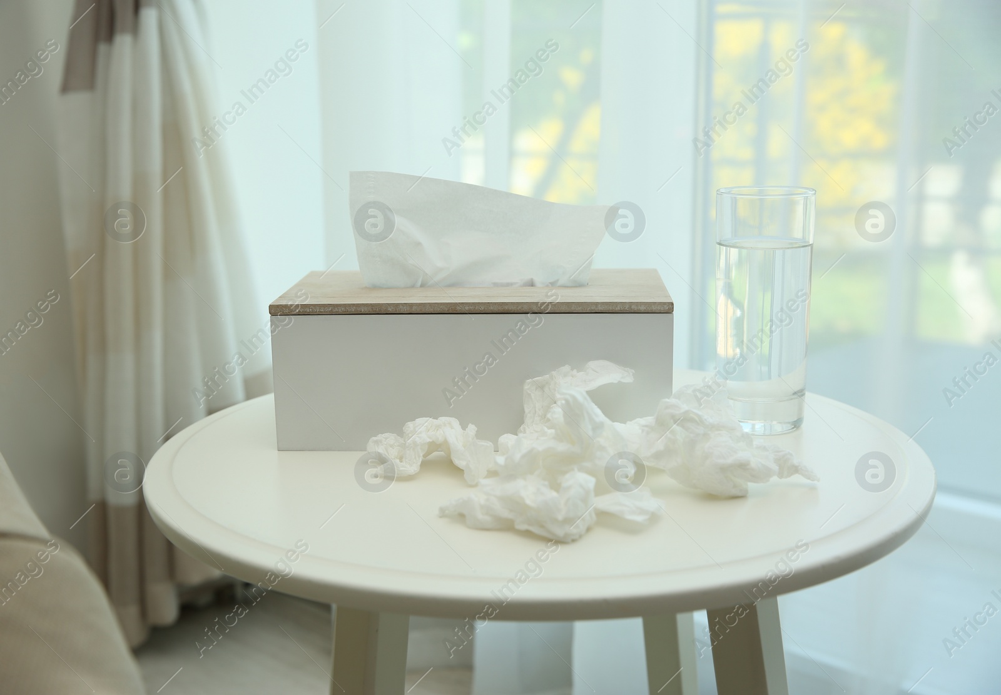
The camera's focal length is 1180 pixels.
Okay, and how long is the clear drinking glass located at [764, 303]?
(A) 160 mm (B) 74 mm (C) 35 mm (D) 342 mm
=> A
Okay, and how long is the wooden lid of tissue box located at [475, 298]?
(A) 169 mm (B) 72 mm (C) 259 mm (D) 110 mm
=> C
Okay, and how long is the white tabletop located at [468, 564]?
(A) 226 mm (B) 420 mm
=> B
Okay, and how long is the tissue box holder located at [455, 353]?
(A) 257 mm (B) 452 mm
=> A
